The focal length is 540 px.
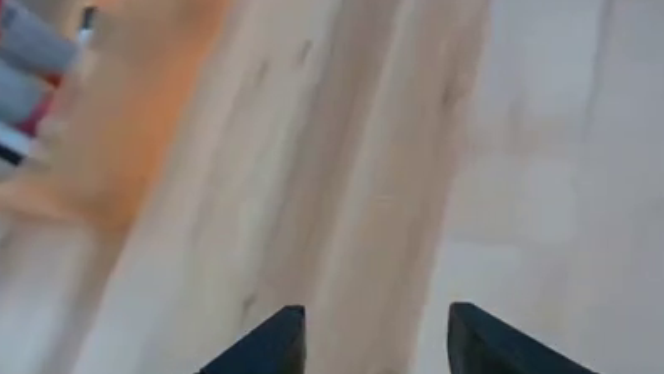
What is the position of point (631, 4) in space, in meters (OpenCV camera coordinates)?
(0.106, -0.065, 0.198)

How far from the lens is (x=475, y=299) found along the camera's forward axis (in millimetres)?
176

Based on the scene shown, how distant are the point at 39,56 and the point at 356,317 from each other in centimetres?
30.0

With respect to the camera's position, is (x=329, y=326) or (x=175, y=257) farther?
(x=175, y=257)

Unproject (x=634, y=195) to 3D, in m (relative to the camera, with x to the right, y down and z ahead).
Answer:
(0.093, 0.003, 0.166)

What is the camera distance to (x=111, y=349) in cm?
25.5

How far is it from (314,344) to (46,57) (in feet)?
0.963

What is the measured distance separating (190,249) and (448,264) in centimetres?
13.0

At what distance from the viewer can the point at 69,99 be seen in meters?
0.257

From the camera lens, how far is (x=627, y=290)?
15.5 centimetres

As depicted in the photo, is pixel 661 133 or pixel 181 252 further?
pixel 181 252

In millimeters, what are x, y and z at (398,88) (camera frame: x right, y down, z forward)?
(28, -42, 238)

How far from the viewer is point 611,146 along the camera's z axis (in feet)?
0.583

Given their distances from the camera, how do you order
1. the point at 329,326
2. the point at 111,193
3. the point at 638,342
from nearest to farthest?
1. the point at 638,342
2. the point at 329,326
3. the point at 111,193

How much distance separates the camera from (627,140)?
6.91 inches

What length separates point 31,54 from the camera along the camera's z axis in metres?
0.366

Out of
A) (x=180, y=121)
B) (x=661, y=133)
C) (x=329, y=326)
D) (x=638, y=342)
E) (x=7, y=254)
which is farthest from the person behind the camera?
(x=7, y=254)

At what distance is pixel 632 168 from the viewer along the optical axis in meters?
0.170

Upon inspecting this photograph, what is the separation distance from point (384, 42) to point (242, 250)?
0.376ft

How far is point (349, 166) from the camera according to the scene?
23.1cm

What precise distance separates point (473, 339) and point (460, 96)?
0.486ft

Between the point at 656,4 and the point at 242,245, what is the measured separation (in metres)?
0.183
